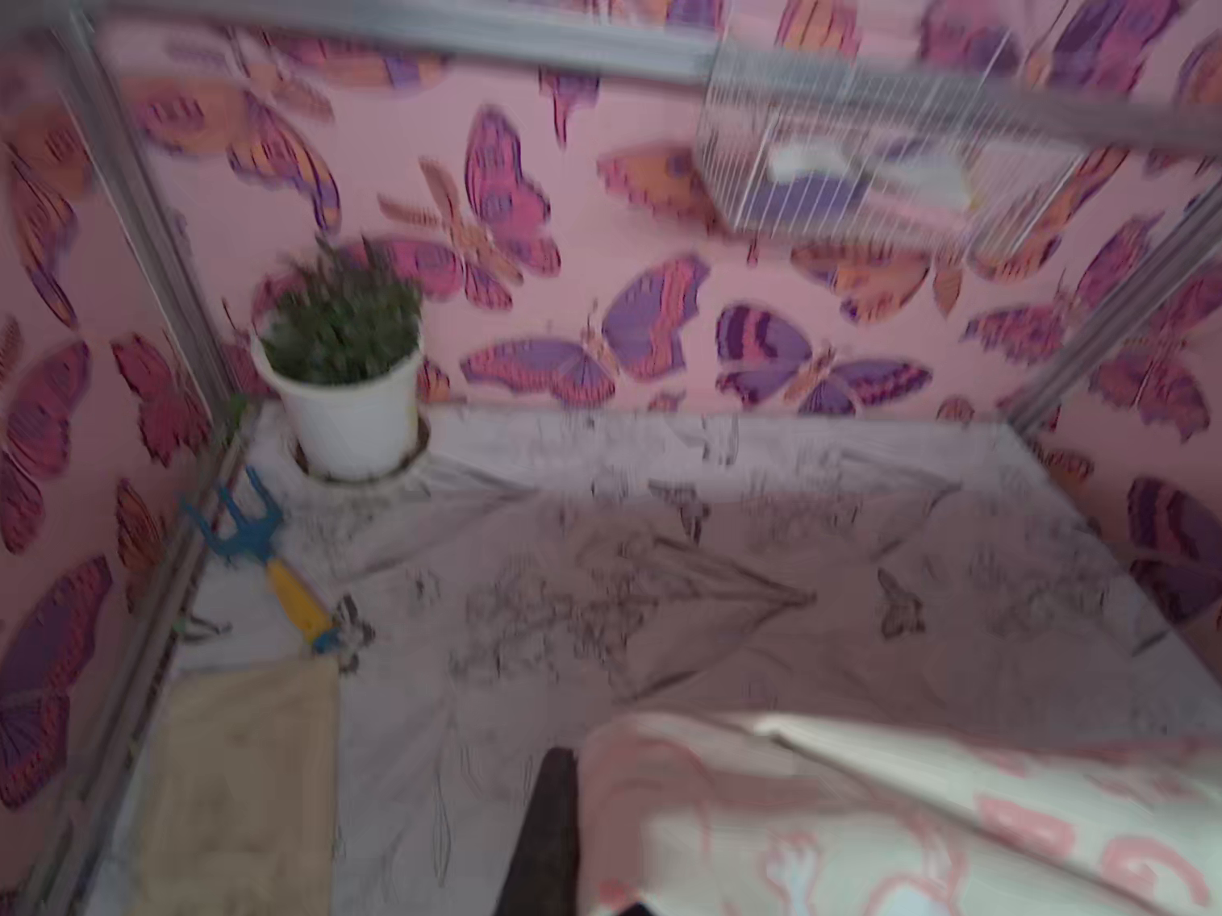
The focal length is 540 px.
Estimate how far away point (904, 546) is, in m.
0.674
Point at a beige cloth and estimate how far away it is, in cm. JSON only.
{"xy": [231, 895], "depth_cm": 38.0}
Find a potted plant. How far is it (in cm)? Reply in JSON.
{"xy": [339, 347], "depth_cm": 52.5}
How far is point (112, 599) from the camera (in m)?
0.509
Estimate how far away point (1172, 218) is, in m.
0.676
